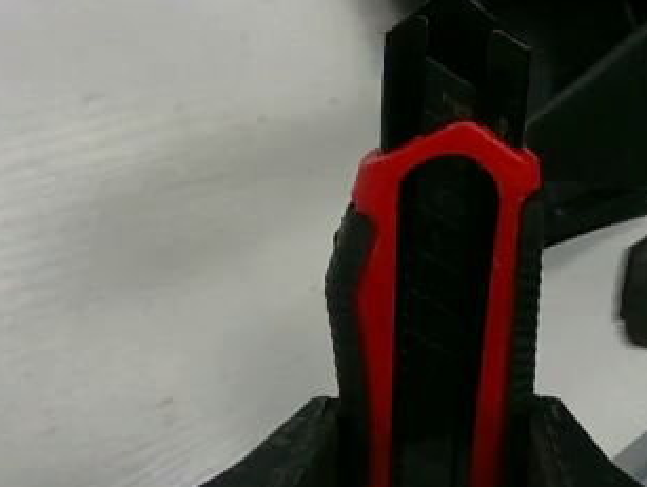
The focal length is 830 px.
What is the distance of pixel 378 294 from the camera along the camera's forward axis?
0.122 metres

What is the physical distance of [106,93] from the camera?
293mm

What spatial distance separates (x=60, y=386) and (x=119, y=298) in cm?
3.3

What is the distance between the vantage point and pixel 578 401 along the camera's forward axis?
1.219 ft

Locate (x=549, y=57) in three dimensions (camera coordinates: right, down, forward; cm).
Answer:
(11.2, -9.2, 40.6)

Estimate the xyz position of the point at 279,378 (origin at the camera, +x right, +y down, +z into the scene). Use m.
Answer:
(-0.015, 0.048, 0.298)

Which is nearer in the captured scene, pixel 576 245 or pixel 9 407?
pixel 9 407

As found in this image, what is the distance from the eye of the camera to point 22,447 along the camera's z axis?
252mm

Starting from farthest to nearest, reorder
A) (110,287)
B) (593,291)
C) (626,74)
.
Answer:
(593,291) → (110,287) → (626,74)

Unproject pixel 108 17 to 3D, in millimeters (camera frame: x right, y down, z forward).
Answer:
(-70, -75, 300)

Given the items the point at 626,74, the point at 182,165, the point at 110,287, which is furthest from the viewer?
the point at 182,165

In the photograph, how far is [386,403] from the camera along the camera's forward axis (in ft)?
0.413

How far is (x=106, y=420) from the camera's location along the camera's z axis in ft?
0.872

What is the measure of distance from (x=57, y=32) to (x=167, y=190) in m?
0.059

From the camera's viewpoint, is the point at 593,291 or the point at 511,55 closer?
the point at 511,55

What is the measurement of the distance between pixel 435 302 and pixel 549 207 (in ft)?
0.720

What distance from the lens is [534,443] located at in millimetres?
115

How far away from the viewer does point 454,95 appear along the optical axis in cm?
11.4

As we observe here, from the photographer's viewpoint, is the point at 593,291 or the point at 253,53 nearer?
the point at 253,53

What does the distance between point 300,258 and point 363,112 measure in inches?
2.80

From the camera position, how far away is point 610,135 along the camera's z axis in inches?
6.67

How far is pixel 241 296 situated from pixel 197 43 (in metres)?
0.093
